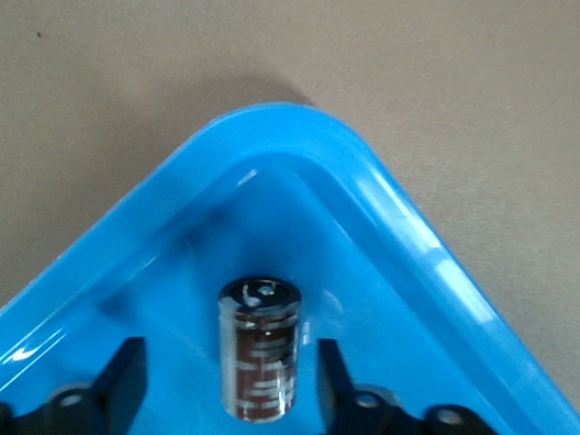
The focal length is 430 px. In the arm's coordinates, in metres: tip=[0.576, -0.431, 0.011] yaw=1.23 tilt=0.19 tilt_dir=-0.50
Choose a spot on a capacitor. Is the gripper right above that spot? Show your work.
Capacitor: at (259, 308)
Spot straight below the gripper: (230, 372)
Gap right in the image ≈ 0.013 m
Gap up in the image ≈ 0.033 m
Image right, in the arm's axes = (cos(yaw), sin(yaw)) = (cos(1.23), sin(1.23)) = (0.334, 0.942)
Image up, in the arm's axes = (-sin(yaw), cos(yaw)) = (-0.942, 0.334)
Move = gap right × image right + gap up × image up = 0.013 × (0.334, 0.942) + 0.033 × (-0.942, 0.334) = (-0.027, 0.023) m
Goal = tip + move = (0.576, -0.431) + (-0.027, 0.023) = (0.549, -0.408) m
Length of the move = √((-0.027)² + 0.023²) = 0.035 m
Lined up (within 0.02 m)? 0.035 ≥ 0.02, so no
